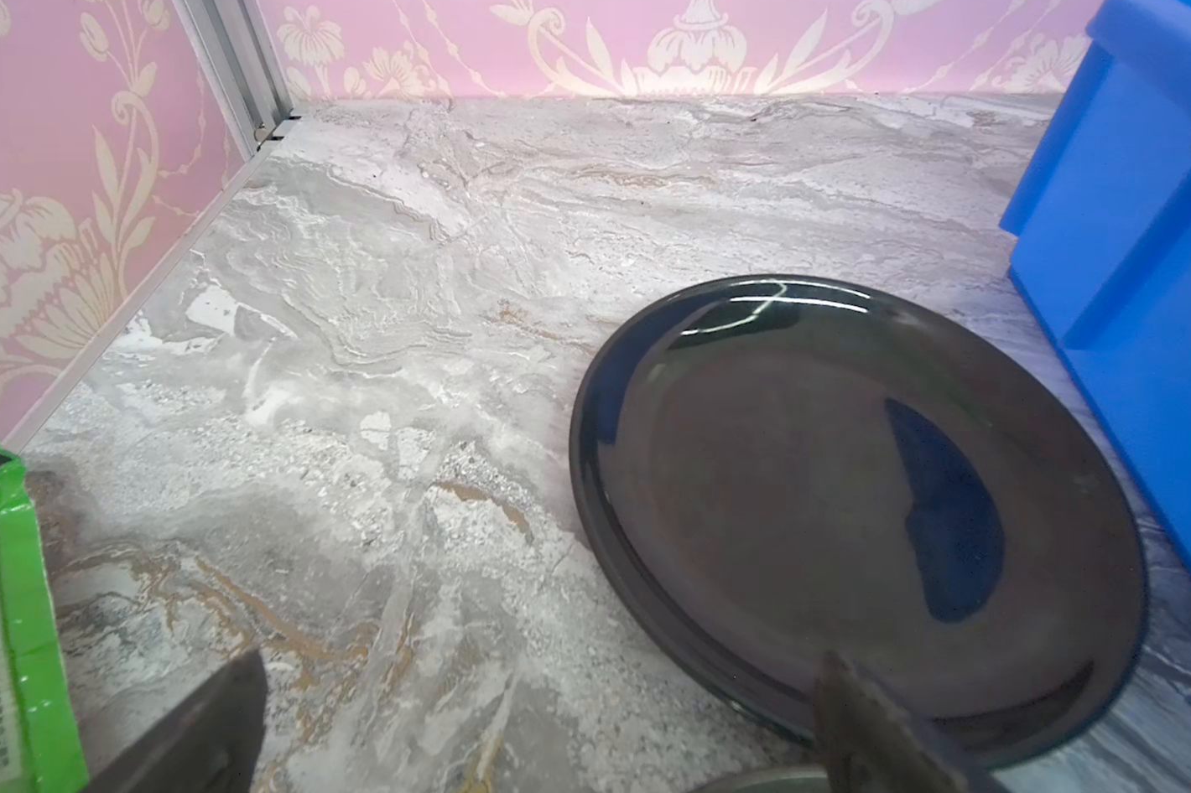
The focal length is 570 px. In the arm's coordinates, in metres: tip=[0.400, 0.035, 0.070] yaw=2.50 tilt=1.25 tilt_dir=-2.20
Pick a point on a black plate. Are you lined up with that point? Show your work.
Black plate: at (838, 480)
Going straight down, the gripper lands at: (546, 770)
Offset right in the image ≈ 0.093 m
Offset up in the image ≈ 0.067 m
Image right, in the arm's axes = (cos(yaw), sin(yaw)) = (cos(2.50), sin(2.50)) = (-0.801, 0.598)
Image up, in the arm's axes = (-sin(yaw), cos(yaw)) = (-0.598, -0.801)
Move = offset right × image right + offset up × image up = 0.093 × (-0.801, 0.598) + 0.067 × (-0.598, -0.801) = (-0.115, 0.002) m
New position = tip + move = (0.400, 0.035) + (-0.115, 0.002) = (0.285, 0.037) m
Length of the move = √((-0.115)² + 0.002²) = 0.115 m
Lined up (within 0.02 m)? 0.115 ≥ 0.02, so no
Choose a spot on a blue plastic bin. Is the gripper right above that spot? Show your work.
Blue plastic bin: at (1178, 211)
Going straight down, the gripper lands at: (546, 770)
Offset right in the image ≈ 0.175 m
Offset up in the image ≈ 0.100 m
Image right, in the arm's axes = (cos(yaw), sin(yaw)) = (cos(2.50), sin(2.50)) = (-0.801, 0.598)
Image up, in the arm's axes = (-sin(yaw), cos(yaw)) = (-0.598, -0.801)
Move = offset right × image right + offset up × image up = 0.175 × (-0.801, 0.598) + 0.100 × (-0.598, -0.801) = (-0.200, 0.025) m
New position = tip + move = (0.400, 0.035) + (-0.200, 0.025) = (0.200, 0.060) m
Length of the move = √((-0.200)² + 0.025²) = 0.202 m
Lined up (within 0.02 m)? 0.202 ≥ 0.02, so no
